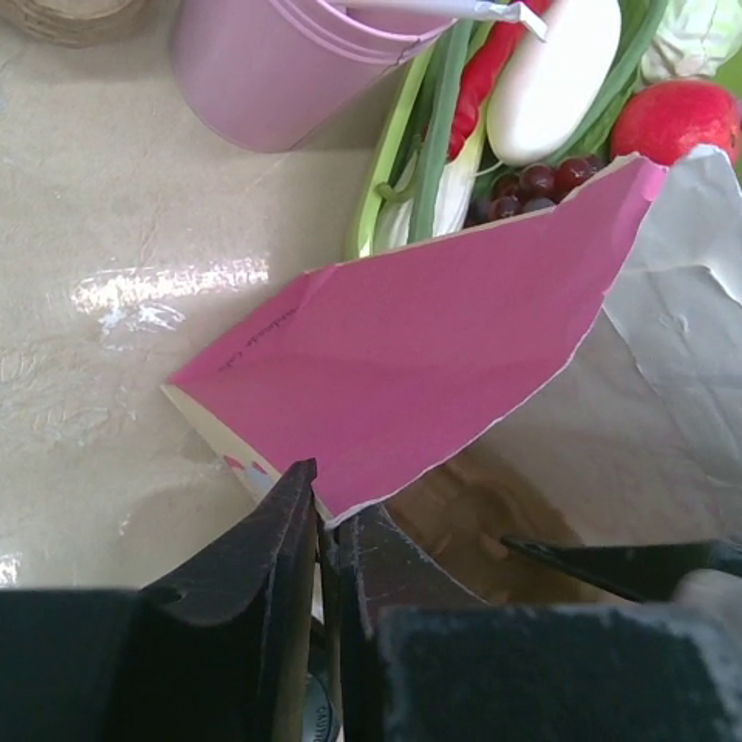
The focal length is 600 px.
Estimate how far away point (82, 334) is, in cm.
32.7
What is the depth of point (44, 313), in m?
0.319
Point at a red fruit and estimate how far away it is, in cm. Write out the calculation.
Pixel: (673, 116)
Opposite edges: (617, 122), (739, 122)
Size in pixels = 739 - 617 = 122 px
True size ≈ 7.2 cm
Depth = focal length × true size / size in pixels = 600 × 7.2 / 122 = 35.4 cm
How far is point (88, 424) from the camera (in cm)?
33.1
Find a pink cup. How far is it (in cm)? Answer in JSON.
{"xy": [265, 68], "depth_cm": 26.6}
